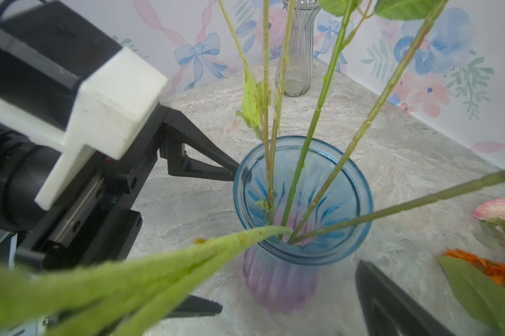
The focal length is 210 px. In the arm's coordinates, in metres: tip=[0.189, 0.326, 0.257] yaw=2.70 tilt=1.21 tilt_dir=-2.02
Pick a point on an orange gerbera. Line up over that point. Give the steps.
Orange gerbera: at (492, 268)
Going straight down, the gripper lands at: (253, 331)
Offset right in the image ≈ 0.304 m
Offset up in the image ≈ 0.051 m
Image right, in the arm's axes = (cos(yaw), sin(yaw)) = (cos(2.70), sin(2.70)) = (-0.904, 0.427)
Image up, in the arm's axes = (-sin(yaw), cos(yaw)) = (-0.427, -0.904)
Move = offset right · image right + offset up · image up = 0.304 · (-0.904, 0.427) + 0.051 · (-0.427, -0.904) = (-0.297, 0.084) m
New position = tip + move = (0.189, 0.326) + (-0.297, 0.084) = (-0.108, 0.410) m
Distance to move = √((-0.297)² + 0.084²) = 0.309 m
Lined up before the move (within 0.02 m)? 0.309 ≥ 0.02, so no
